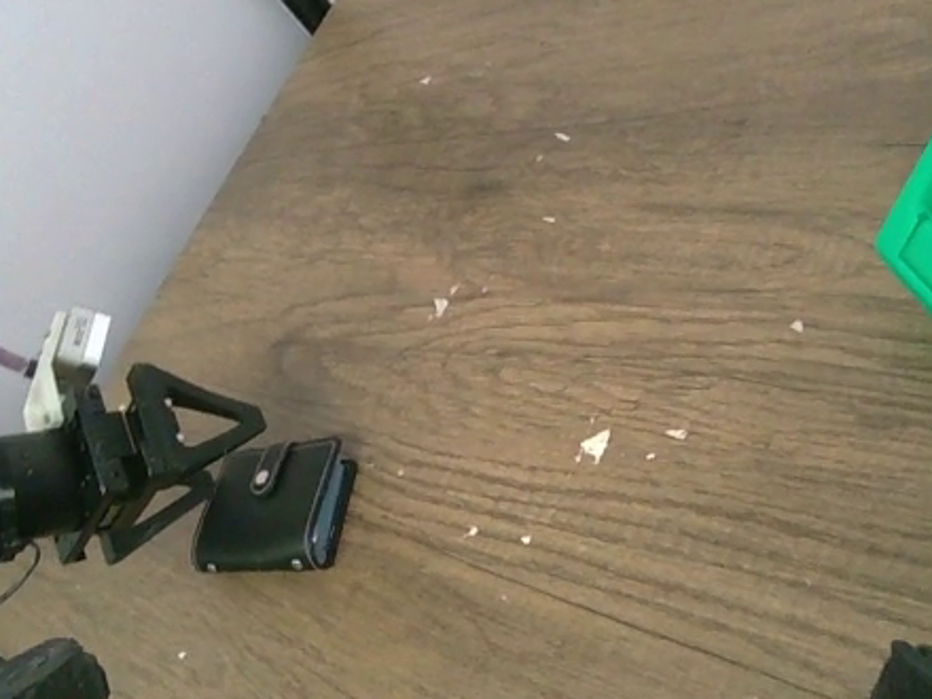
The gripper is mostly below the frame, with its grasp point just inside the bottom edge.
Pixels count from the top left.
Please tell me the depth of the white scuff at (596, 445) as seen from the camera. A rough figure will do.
42 centimeters
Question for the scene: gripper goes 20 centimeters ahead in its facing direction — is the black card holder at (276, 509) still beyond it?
Yep
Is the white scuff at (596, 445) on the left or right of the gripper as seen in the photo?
Right
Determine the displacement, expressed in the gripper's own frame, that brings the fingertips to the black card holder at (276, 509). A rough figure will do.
Left: 12 centimeters / down: 20 centimeters / forward: 34 centimeters
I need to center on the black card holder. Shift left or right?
Left
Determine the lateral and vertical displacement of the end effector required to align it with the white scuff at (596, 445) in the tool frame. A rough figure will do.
Right: 5 centimeters / down: 13 centimeters
